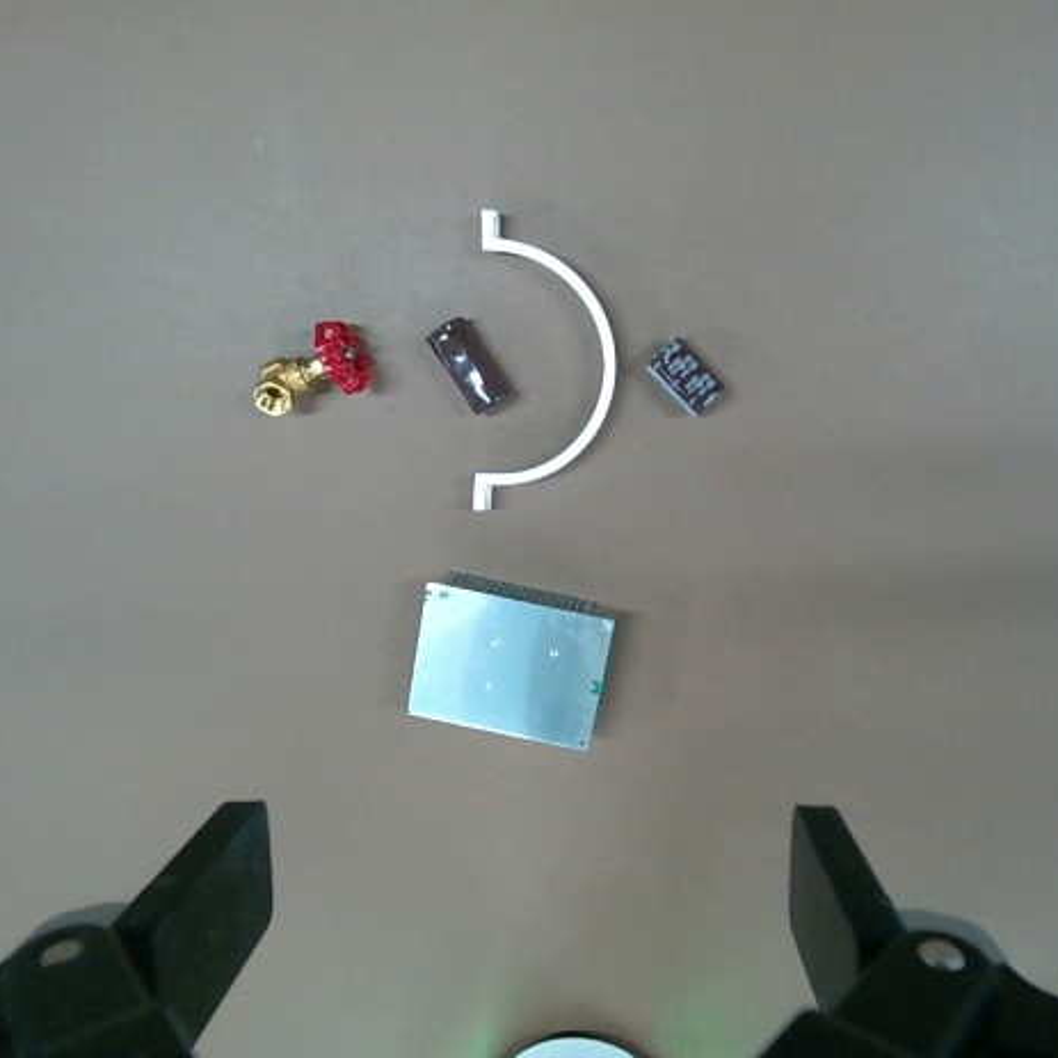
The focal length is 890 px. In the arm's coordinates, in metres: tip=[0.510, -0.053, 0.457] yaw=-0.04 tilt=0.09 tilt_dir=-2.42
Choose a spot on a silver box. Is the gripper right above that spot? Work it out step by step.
Silver box: at (510, 656)
Where the gripper would land: (613, 508)
Offset right in the picture: about -0.071 m
Offset up in the picture: about -0.096 m
Picture right, in the arm's axes = (cos(yaw), sin(yaw)) = (cos(-0.04), sin(-0.04)) = (0.999, -0.040)
Picture up, in the arm's axes = (-sin(yaw), cos(yaw)) = (0.040, 0.999)
Move = offset right * picture right + offset up * picture up = -0.071 * (0.999, -0.040) + (-0.096) * (0.040, 0.999) = (-0.075, -0.093) m
Target = tip + move = (0.510, -0.053) + (-0.075, -0.093) = (0.435, -0.146) m
Distance to move = sqrt((-0.075)^2 + (-0.093)^2) = 0.119 m
Lined up (within 0.02 m)? 0.119 >= 0.02, so no
